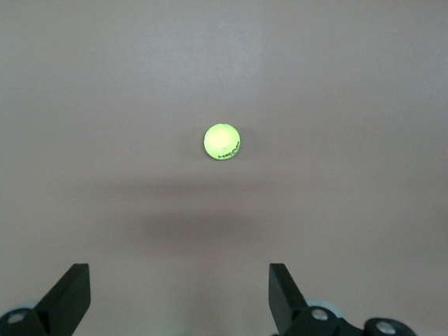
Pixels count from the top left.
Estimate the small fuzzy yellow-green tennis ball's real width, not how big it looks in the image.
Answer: 6.4 centimeters.
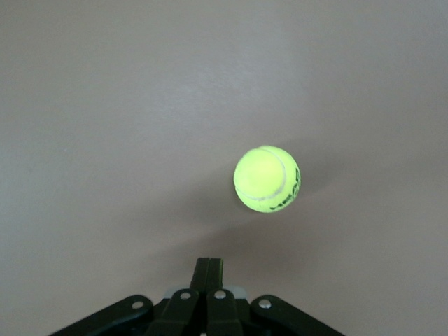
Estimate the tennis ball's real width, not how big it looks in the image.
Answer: 6.5 centimeters.
